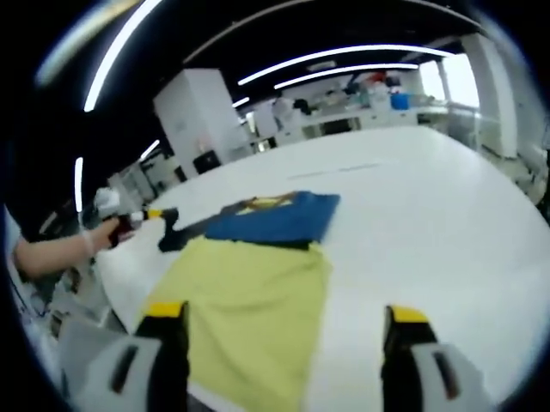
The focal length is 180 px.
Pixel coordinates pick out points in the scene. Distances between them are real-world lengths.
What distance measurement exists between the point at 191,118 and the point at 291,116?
1.610m

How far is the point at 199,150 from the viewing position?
2.557 metres

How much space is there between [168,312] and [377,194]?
380 mm

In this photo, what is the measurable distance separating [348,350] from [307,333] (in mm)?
49

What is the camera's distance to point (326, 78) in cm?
474.5

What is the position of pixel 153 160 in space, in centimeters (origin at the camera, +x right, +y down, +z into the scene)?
(-403.3, -188.1, 431.5)

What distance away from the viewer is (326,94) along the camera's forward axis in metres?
4.948

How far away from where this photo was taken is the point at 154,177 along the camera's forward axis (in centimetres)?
463.3

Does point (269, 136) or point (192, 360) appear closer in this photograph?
point (192, 360)

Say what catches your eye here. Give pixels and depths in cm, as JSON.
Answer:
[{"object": "flat yellow template sheet", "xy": [249, 300], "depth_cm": 22.5}]

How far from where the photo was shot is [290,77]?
186.19 inches

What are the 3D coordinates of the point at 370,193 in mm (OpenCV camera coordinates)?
(183, -58, 343)

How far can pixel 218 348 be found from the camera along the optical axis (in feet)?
0.554

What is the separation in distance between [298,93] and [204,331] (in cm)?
689.8

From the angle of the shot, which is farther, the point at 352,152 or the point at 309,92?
the point at 309,92

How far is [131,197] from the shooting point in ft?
13.214

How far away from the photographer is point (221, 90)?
2.588m
